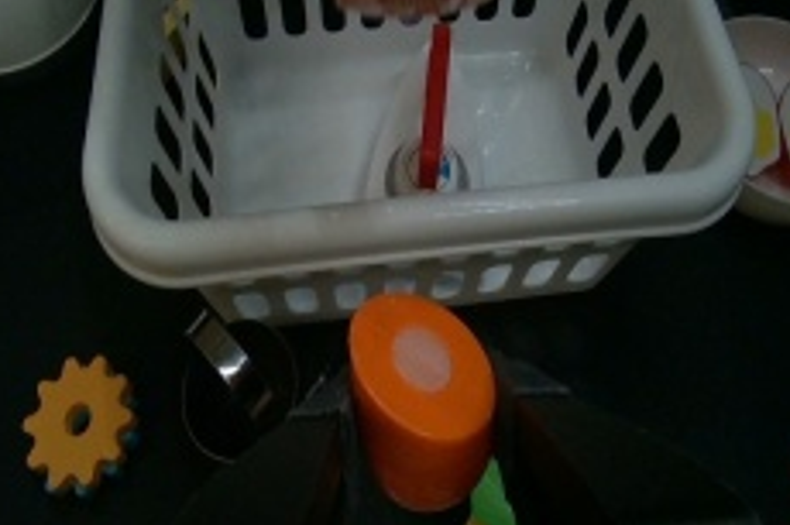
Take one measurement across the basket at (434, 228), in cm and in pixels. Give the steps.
Actual span ≈ 26.7 cm
Opposite edges: (91, 102), (750, 102)
Span in the image = 750 − 91 = 659 px
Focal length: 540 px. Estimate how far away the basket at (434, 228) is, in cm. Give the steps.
Depth = focal length × actual span / span in the image = 540 × 26.7 / 659 = 21.9 cm
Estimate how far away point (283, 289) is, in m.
0.257
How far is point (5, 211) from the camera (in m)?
0.325
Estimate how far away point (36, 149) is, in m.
0.341
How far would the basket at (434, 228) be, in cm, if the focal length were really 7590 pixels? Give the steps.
Depth = focal length × actual span / span in the image = 7590 × 26.7 / 659 = 307.5 cm
